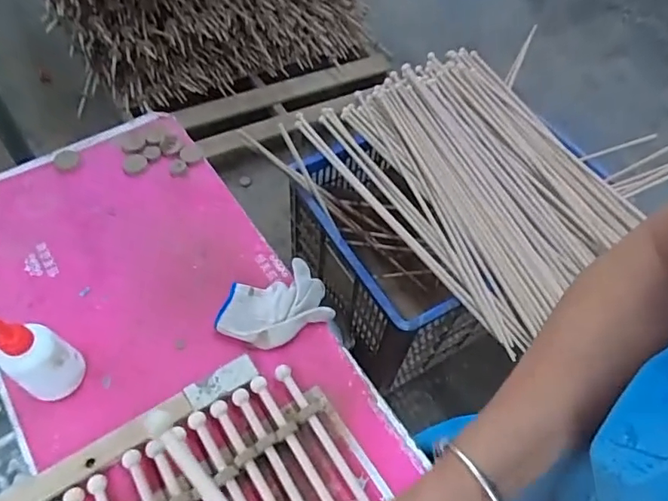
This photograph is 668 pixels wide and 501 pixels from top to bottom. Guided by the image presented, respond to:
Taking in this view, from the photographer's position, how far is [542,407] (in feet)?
1.034

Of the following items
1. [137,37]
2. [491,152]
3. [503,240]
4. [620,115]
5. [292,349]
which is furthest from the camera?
[620,115]

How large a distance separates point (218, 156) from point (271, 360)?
1.048m

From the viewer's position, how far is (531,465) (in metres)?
0.324

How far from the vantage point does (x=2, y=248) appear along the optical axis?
2.208ft

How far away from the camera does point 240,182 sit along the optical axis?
1.581 meters

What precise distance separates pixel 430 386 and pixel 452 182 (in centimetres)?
51.2

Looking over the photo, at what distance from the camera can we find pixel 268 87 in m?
1.706

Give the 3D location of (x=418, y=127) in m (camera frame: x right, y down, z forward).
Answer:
(0.195, -0.284, 1.166)

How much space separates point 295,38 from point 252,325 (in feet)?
4.505

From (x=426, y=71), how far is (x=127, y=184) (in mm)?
795

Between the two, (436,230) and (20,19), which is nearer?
(436,230)

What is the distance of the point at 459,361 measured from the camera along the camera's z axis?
1263mm

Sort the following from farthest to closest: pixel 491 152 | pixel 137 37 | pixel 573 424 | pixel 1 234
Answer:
pixel 137 37
pixel 491 152
pixel 1 234
pixel 573 424

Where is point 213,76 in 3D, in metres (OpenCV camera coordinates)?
(-0.401, -0.580, 1.690)

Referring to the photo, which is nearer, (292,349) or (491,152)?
(292,349)

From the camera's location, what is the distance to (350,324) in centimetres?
117.0

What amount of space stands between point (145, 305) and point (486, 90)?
983mm

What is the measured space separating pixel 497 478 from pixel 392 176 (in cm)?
87.9

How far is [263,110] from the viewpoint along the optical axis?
166.1 cm

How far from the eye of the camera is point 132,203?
72.5 cm

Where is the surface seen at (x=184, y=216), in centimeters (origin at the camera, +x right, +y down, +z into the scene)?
(-21.3, -4.9, 72.0)

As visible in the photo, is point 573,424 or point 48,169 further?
point 48,169
